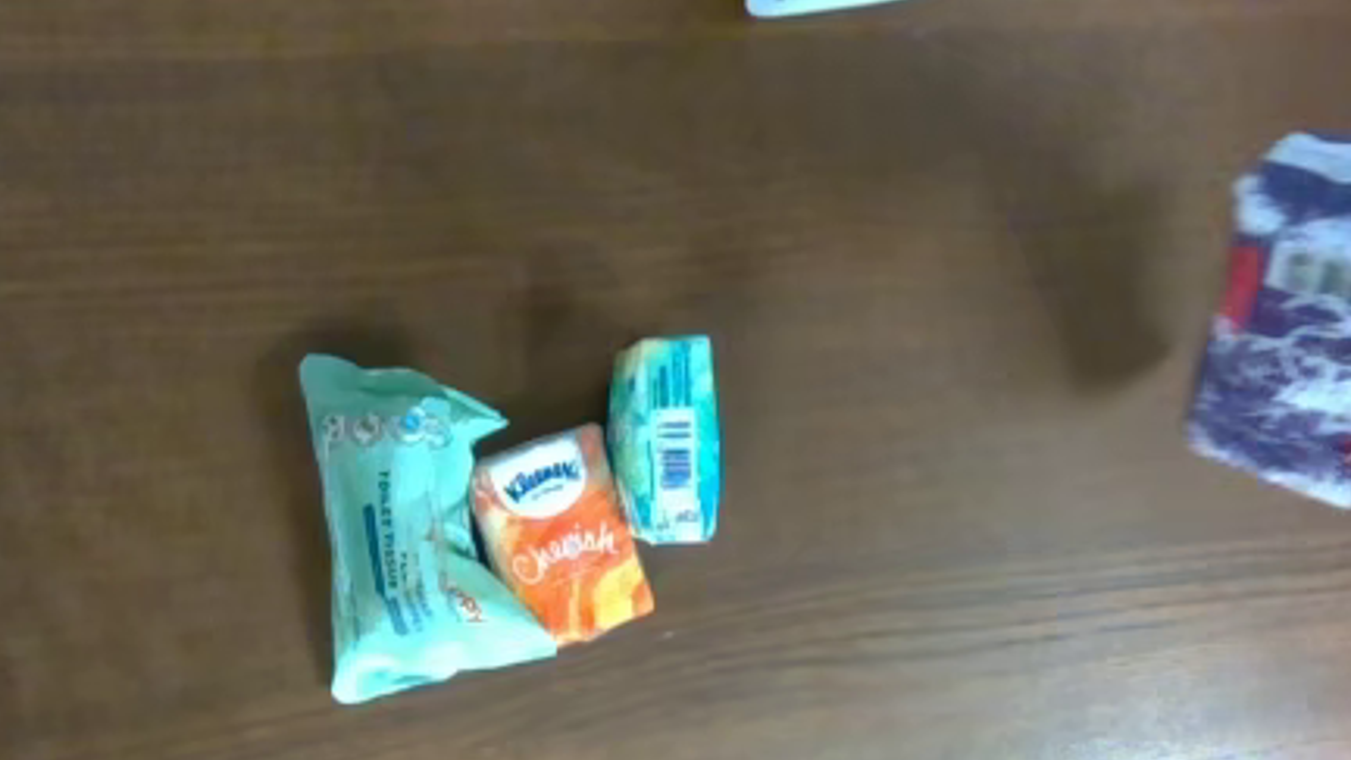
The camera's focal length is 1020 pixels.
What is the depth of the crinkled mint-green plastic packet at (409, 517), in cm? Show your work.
Physical span ~ 11.2 cm
Edge pixels: (377, 370), (445, 675)
Apparent span = sqrt((445 - 377)**2 + (675 - 370)**2) = 312 px
Distance = focal length * physical span / apparent span = 1020 * 11.2 / 312 = 36.6 cm
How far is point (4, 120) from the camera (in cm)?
36.1
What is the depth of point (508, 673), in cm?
40.4
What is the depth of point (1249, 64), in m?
0.47
